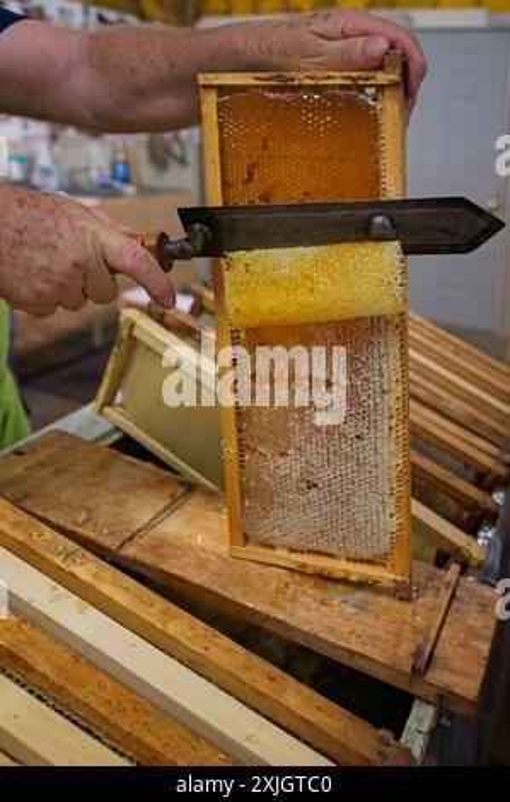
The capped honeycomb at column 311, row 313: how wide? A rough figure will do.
roughly 153 mm
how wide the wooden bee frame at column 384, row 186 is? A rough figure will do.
roughly 159 mm
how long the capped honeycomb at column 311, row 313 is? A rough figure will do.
roughly 402 mm
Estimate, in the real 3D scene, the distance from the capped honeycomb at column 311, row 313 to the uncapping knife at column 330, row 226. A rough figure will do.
roughly 71 mm
